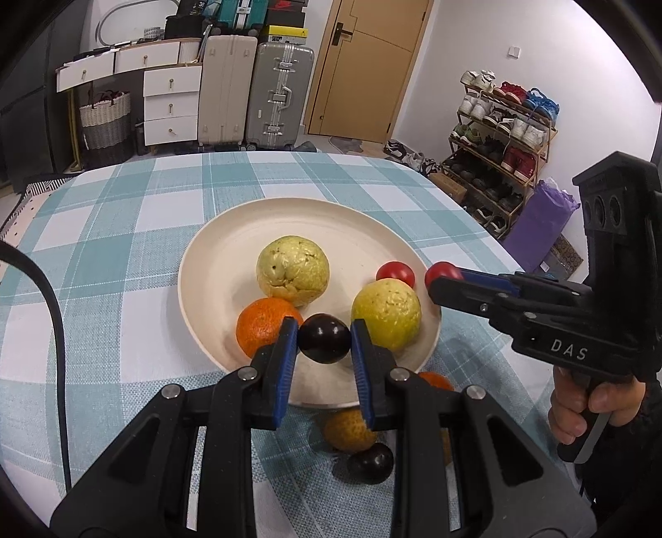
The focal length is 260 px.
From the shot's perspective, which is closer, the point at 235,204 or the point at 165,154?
the point at 235,204

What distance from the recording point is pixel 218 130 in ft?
4.34

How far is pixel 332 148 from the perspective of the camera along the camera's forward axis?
1.91 m

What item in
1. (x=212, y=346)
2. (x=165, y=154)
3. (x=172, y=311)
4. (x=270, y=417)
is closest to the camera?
(x=270, y=417)

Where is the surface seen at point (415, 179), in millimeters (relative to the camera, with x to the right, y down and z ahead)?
(179, -156, 461)

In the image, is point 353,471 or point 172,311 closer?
point 353,471

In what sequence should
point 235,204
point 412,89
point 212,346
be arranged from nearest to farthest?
point 212,346
point 235,204
point 412,89

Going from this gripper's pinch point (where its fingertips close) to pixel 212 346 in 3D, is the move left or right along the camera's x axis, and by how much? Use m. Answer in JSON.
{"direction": "left", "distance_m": 0.064}

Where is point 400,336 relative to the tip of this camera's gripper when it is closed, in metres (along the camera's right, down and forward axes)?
(0.045, 0.011, 0.010)

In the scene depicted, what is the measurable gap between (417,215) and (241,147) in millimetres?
1441

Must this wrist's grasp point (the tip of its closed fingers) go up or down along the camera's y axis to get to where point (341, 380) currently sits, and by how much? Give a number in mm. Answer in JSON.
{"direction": "down", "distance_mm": 42}

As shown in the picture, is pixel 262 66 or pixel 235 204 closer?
pixel 235 204

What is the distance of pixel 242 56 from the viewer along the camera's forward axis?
1040mm

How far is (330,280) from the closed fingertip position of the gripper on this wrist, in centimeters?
8.3

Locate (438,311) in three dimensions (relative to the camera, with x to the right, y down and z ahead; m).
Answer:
(0.087, 0.040, 0.177)

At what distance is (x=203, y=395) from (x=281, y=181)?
30.3cm

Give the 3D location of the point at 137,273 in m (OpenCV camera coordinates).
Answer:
(-0.157, 0.012, 0.172)

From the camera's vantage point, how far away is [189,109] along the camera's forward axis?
3.759 ft

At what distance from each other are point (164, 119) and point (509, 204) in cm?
214.4

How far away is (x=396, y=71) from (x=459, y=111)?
0.97m

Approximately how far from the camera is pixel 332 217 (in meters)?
0.26

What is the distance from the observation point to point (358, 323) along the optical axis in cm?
11.8

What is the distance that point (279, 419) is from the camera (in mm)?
69

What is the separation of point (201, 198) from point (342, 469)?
0.29 m

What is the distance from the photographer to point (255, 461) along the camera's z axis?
103mm

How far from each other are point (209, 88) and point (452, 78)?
190.6 cm

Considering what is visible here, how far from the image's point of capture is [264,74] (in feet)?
3.83
